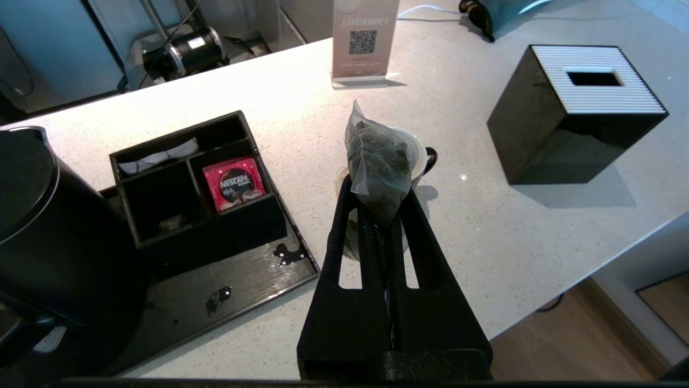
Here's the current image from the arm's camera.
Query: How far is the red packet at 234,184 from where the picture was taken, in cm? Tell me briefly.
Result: The red packet at 234,184 appears at a camera distance of 44.9 cm.
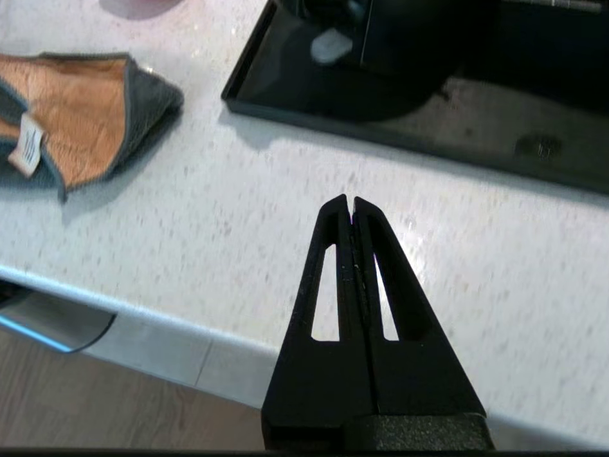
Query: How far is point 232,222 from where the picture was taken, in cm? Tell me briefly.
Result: Point 232,222 appears at a camera distance of 29.4 cm.
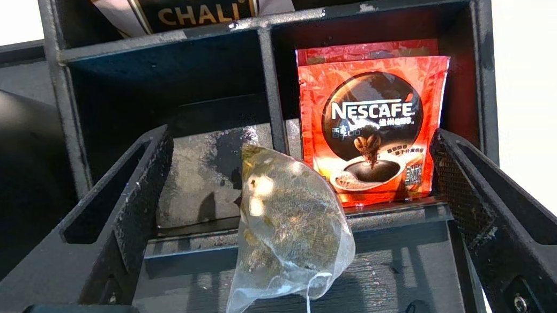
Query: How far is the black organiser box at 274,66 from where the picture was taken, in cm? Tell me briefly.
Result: The black organiser box at 274,66 appears at a camera distance of 13.1 cm.
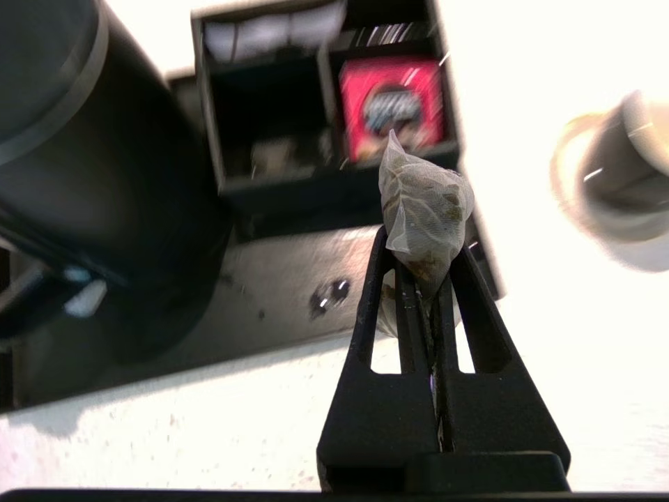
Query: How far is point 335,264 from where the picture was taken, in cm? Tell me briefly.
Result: Point 335,264 appears at a camera distance of 35.4 cm.
